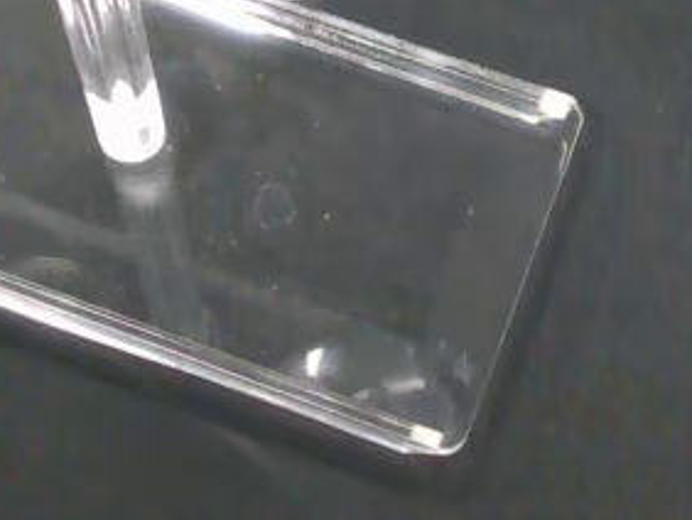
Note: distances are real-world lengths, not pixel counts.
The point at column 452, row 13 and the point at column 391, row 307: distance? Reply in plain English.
Roughly 0.081 meters in a straight line.
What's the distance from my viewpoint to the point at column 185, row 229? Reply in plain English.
0.352 meters or so.
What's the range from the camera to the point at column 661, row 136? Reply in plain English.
It's about 0.365 meters away.
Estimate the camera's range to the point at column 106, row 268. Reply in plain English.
That's 0.348 meters.
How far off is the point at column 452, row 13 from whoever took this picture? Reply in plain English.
0.377 meters or so.
